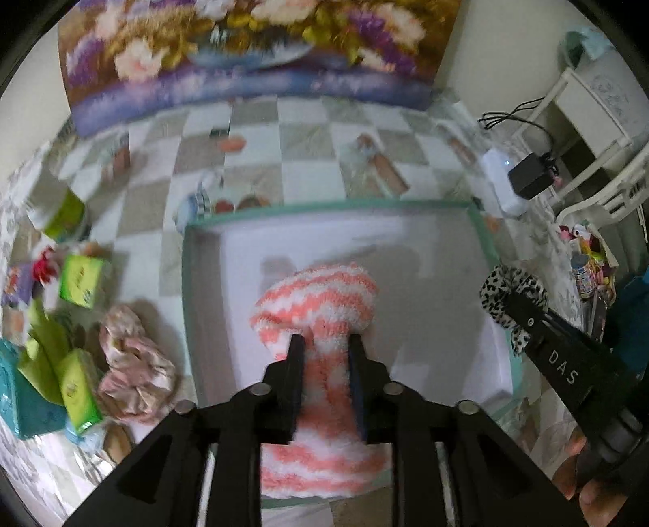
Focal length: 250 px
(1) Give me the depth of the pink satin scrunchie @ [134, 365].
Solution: 14 cm
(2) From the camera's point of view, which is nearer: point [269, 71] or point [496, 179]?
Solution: point [269, 71]
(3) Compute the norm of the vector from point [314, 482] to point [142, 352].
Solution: 16 cm
